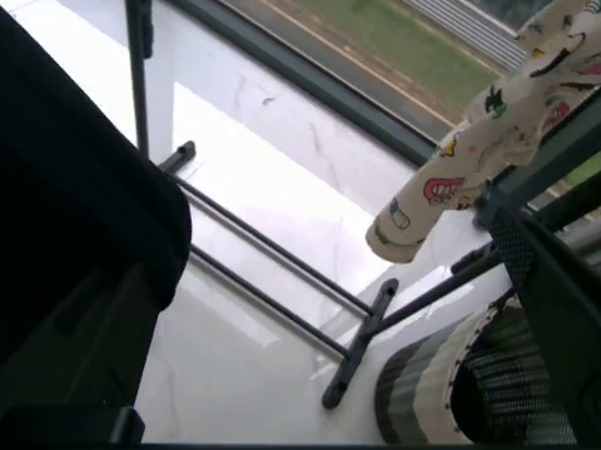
[request] Distance of the surface at column 477, row 235 from the lens? Report lengths in meters. Answer in JSON.
[reply] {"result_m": 1.28}
[request] Is the distance from the camera to the surface at column 456, row 241 smaller than the distance from the camera to the surface at column 352, row 290? Answer in JSON.
[reply] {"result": false}
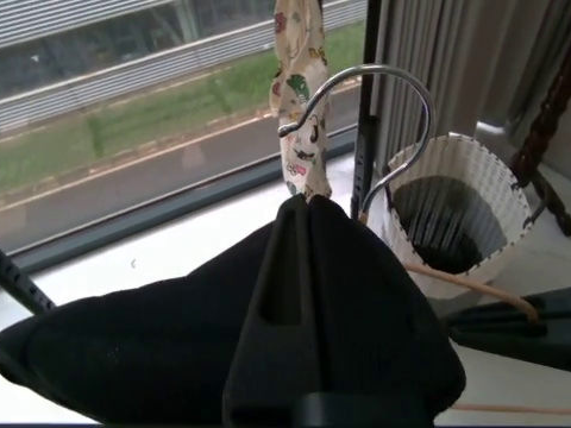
[request] Distance of the surface at column 100, row 215 from the lens? Report lengths in meters. Answer in JSON.
[reply] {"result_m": 1.48}
[request] Is the distance from the camera to the surface at column 136, row 196 smaller than the distance from the camera to the surface at column 541, row 277? Answer in JSON.
[reply] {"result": false}
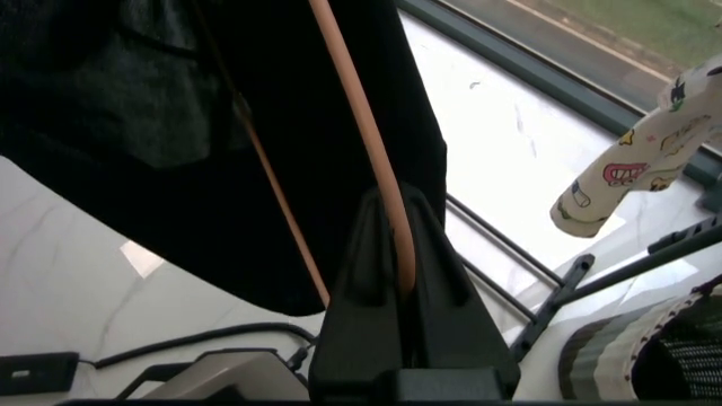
[request] Distance of the surface at column 29, row 204 from the lens? Report lengths in meters. Answer in JSON.
[reply] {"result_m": 1.12}
[request] Is the distance from the camera to the surface at column 640, row 234 smaller than the distance from the camera to the surface at column 527, row 24? Answer in JSON.
[reply] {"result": true}
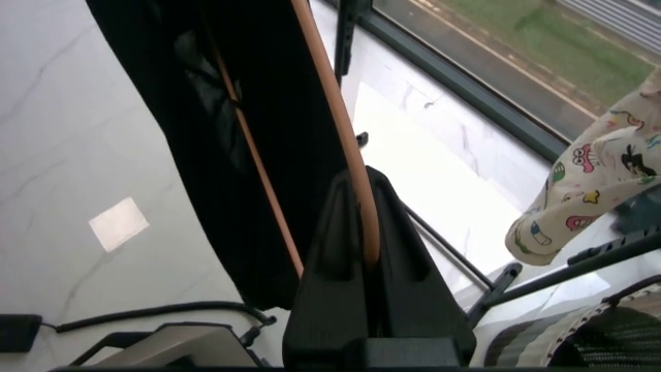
[request] Distance of the surface at column 586, row 105 from the lens? Report lengths in meters. Answer in JSON.
[reply] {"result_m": 1.12}
[request] Is the distance from the camera to the surface at column 512, row 26 smaller than the distance from the camera to the surface at column 96, row 280? Answer in JSON.
[reply] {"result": false}
